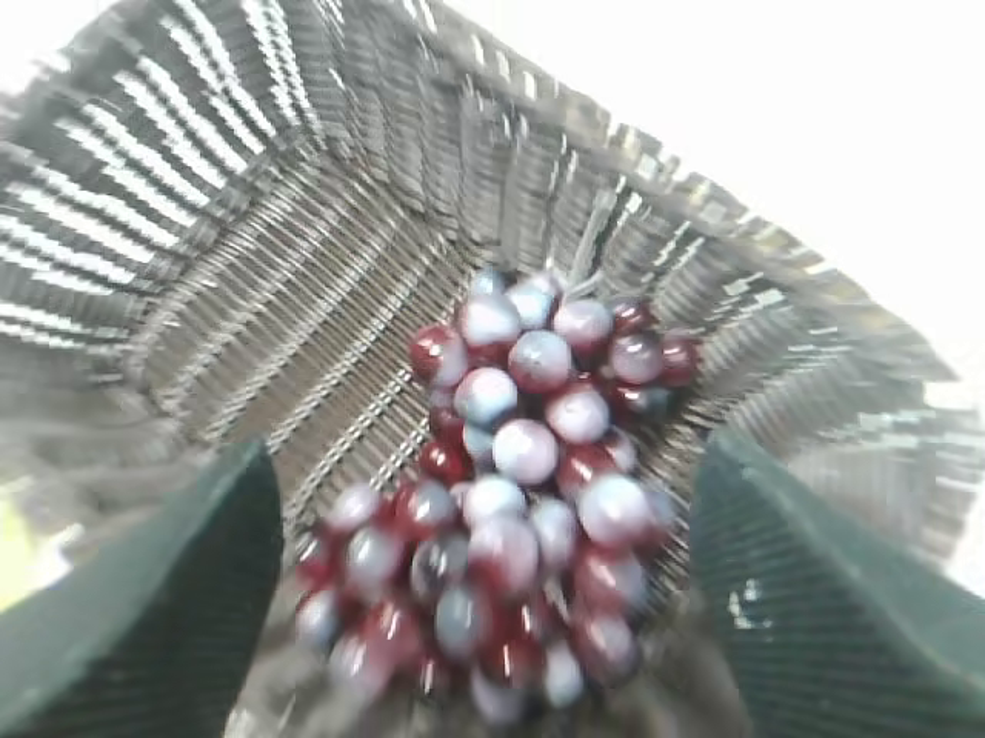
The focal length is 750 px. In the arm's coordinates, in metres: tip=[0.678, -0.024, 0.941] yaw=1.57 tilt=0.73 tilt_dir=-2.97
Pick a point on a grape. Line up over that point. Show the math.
Grape: at (508, 492)
Where the gripper would land: (532, 526)
Offset right in the image ≈ -0.007 m
Offset up in the image ≈ 0.010 m
Image right, in the arm's axes = (cos(yaw), sin(yaw)) = (cos(1.57), sin(1.57)) = (0.001, 1.000)
Image up, in the arm's axes = (-sin(yaw), cos(yaw)) = (-1.000, 0.001)
Move = offset right × image right + offset up × image up = -0.007 × (0.001, 1.000) + 0.010 × (-1.000, 0.001) = (-0.010, -0.007) m
New position = tip + move = (0.678, -0.024) + (-0.010, -0.007) = (0.668, -0.031) m
Length of the move = √((-0.010)² + (-0.007)²) = 0.012 m
Already lined up (within 0.02 m)? 0.012 < 0.02, so yes
